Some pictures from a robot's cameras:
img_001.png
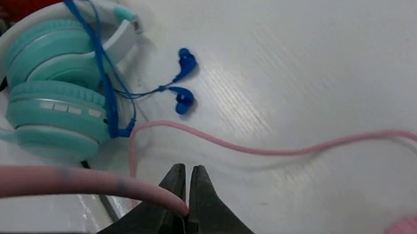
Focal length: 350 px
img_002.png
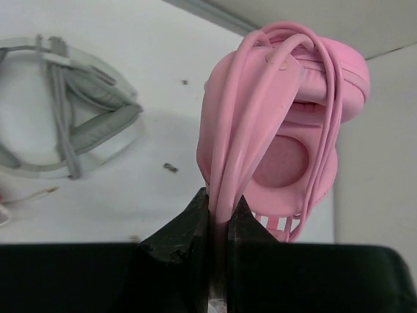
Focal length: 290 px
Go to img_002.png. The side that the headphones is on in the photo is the left.
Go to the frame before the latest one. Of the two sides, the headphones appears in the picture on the left.
